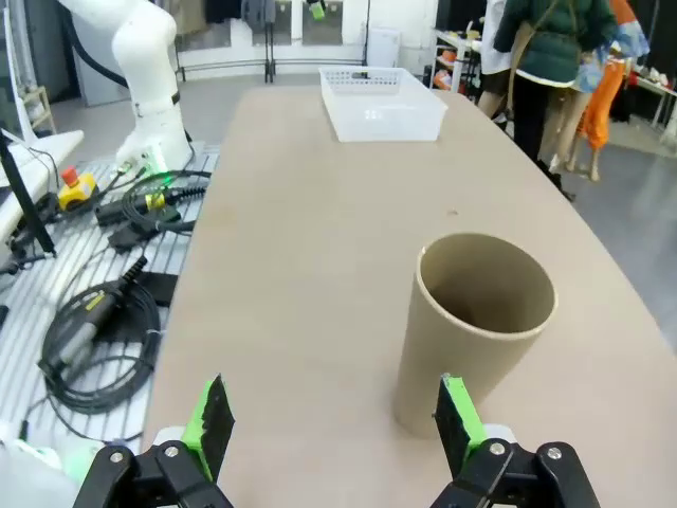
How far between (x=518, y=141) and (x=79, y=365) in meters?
2.100

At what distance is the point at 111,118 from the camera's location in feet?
9.842

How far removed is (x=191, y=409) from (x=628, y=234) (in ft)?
8.540

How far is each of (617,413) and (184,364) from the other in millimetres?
429

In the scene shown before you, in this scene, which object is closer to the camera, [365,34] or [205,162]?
[205,162]

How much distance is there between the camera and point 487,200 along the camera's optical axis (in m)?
0.554

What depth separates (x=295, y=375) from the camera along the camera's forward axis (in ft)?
1.092

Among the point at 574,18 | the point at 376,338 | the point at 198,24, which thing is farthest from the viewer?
the point at 198,24

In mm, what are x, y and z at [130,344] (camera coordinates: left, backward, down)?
(310, -505, 112)

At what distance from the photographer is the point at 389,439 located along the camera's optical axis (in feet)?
0.952

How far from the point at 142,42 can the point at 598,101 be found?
2697mm

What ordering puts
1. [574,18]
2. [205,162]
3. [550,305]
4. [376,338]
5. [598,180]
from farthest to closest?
[598,180]
[574,18]
[205,162]
[376,338]
[550,305]

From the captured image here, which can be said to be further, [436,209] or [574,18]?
[574,18]

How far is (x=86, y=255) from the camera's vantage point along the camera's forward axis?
639mm

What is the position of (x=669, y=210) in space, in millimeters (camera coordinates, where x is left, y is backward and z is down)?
(-2664, -2269, -476)

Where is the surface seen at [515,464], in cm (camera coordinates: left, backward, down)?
(-4.7, -8.7, 5.3)

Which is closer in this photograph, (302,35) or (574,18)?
(574,18)

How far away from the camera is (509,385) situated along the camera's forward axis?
0.328 metres

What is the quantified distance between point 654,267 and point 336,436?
238.5 cm

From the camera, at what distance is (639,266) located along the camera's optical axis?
175.3cm

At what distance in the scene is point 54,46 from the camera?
3.192 metres

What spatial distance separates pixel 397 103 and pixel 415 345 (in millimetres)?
753

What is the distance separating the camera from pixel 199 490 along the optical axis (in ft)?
0.250
